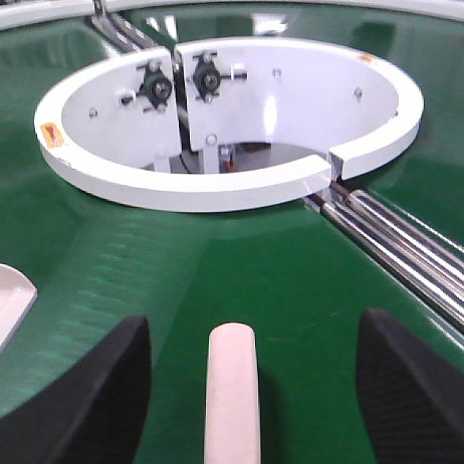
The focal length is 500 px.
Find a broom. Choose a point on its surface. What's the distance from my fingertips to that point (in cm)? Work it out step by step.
Where the fingertips would meet: pixel (251, 348), depth ≈ 12.0 cm
Broom: pixel (232, 403), depth ≈ 35.7 cm
Forward = object depth − fingertip depth = 35.7 − 12.0 = 23.7 cm
Right of the fingertips ≈ -1.4 cm
Down from the fingertips ≈ 9.8 cm
Straight-line distance = √(forward² + right² + down²) = √(23.7² + (-1.4)² + 9.8²) = 25.7 cm
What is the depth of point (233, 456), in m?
0.32
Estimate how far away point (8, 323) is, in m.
0.49
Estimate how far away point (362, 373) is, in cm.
11.4
